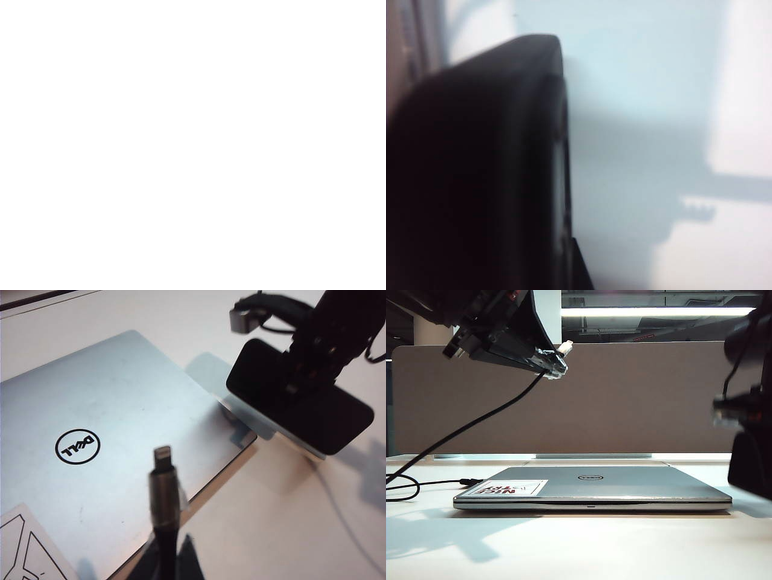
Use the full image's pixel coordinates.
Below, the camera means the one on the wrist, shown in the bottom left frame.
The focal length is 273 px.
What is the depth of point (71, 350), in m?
0.36
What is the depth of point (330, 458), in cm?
34.8
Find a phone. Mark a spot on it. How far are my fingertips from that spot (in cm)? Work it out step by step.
Where the fingertips would meet: at (171, 545), depth ≈ 9.5 cm
Phone: at (298, 405), depth ≈ 31.3 cm
Forward = object depth − fingertip depth = 31.3 − 9.5 = 21.8 cm
Right of the fingertips ≈ 12.4 cm
Down from the fingertips ≈ -7.2 cm
Distance = √(forward² + right² + down²) = √(21.8² + 12.4² + (-7.2)²) = 26.1 cm
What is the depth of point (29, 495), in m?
0.23
